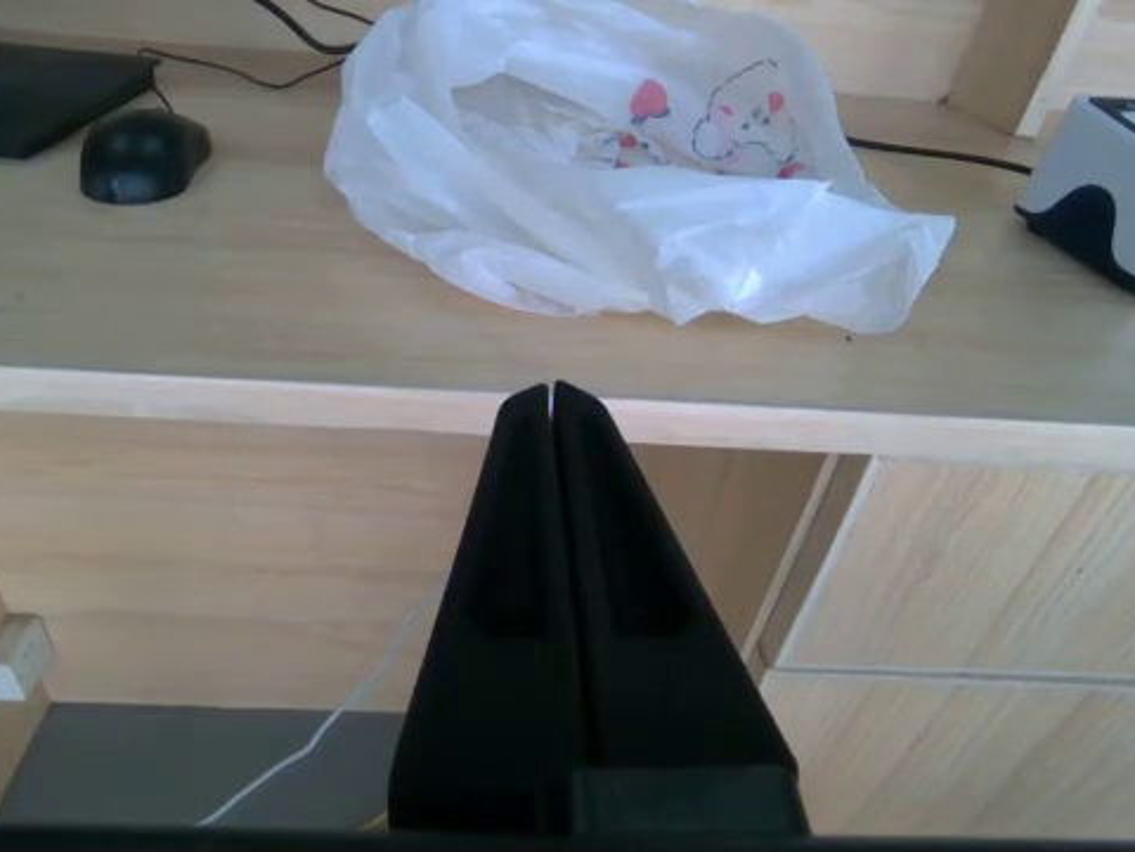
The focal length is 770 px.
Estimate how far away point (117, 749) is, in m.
1.095
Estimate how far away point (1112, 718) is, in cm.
38.0
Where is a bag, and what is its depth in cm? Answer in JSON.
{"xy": [552, 202], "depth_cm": 27.4}
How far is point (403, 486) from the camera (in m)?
0.887
